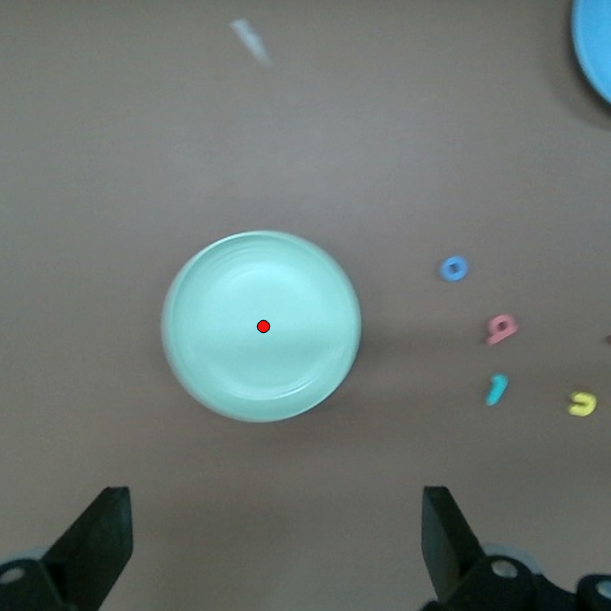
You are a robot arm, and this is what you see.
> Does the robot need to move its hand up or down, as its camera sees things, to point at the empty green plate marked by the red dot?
up
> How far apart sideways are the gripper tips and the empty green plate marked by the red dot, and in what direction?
left 4.0 centimeters
